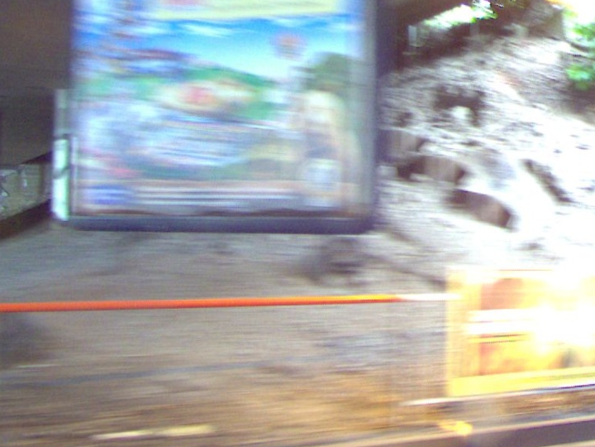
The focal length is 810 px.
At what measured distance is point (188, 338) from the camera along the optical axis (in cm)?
728

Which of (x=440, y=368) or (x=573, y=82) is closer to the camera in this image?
(x=440, y=368)

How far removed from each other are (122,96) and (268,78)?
6.26ft

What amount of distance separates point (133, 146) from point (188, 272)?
1.59 meters

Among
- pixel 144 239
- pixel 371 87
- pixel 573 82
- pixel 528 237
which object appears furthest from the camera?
pixel 573 82

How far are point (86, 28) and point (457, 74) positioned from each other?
5662 millimetres

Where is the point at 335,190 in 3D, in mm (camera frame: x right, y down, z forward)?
(386, -312, 8220)

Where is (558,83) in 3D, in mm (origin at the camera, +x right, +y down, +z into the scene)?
(4073, -2152, 12385)

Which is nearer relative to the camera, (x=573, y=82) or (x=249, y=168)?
(x=249, y=168)

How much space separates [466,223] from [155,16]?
13.2ft

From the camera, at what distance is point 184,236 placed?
10.3 metres

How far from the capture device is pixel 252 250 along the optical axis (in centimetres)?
918

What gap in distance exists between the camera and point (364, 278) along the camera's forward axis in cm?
824

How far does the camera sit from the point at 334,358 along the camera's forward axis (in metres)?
6.84

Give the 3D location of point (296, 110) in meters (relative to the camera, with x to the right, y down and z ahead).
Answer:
(0.01, -1.10, 8.46)

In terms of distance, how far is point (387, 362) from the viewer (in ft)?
22.2

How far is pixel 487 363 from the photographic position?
576 centimetres

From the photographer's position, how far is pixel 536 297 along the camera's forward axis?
230 inches

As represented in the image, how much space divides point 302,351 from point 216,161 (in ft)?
8.86

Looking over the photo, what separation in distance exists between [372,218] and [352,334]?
124 centimetres

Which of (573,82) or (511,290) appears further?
(573,82)

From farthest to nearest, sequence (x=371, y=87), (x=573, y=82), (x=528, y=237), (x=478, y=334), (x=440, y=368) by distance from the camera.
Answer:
(x=573, y=82) → (x=528, y=237) → (x=371, y=87) → (x=440, y=368) → (x=478, y=334)

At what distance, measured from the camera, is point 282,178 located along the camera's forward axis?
28.1ft
